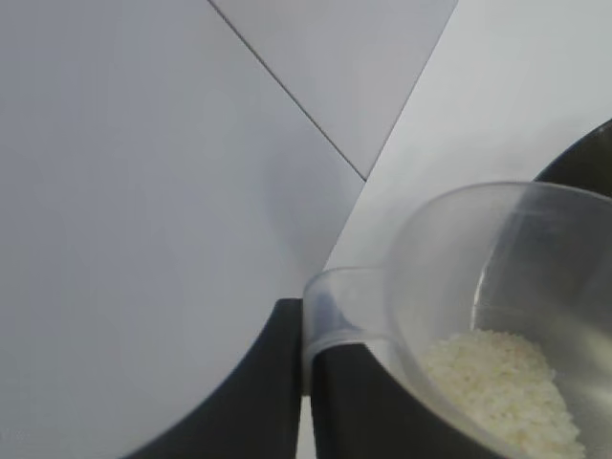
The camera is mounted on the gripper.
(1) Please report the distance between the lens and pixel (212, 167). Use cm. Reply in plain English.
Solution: Somewhere near 36.1cm.
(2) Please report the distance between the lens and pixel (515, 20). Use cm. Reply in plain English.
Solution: Somewhere near 50.0cm.
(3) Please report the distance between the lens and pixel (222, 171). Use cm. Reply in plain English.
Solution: Somewhere near 36.7cm.
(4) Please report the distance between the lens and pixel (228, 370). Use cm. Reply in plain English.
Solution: Somewhere near 38.1cm.
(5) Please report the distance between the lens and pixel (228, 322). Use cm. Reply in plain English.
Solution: Somewhere near 37.7cm.
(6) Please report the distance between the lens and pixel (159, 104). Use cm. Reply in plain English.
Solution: Somewhere near 33.1cm.
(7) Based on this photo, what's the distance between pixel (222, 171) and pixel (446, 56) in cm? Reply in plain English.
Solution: Roughly 30.6cm in a straight line.
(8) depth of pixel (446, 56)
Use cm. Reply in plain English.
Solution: About 53.8cm from the camera.
